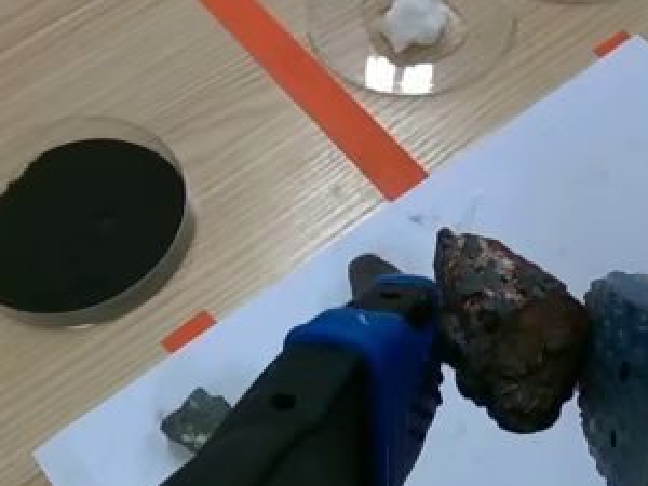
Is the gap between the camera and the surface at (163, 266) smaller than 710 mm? yes
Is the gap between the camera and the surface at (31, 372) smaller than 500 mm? yes
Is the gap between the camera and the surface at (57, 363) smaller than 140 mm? no
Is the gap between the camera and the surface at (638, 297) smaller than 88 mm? no
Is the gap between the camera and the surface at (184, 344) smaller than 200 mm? no
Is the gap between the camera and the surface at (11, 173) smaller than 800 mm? yes
